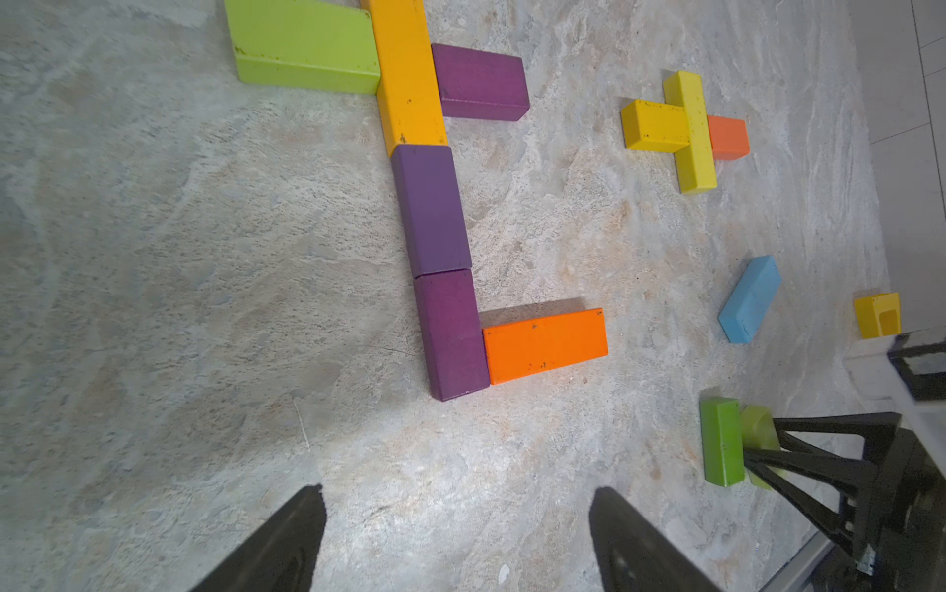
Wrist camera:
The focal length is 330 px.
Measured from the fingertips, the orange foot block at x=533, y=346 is ten centimetres away.
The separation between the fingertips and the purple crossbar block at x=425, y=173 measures thirteen centimetres.
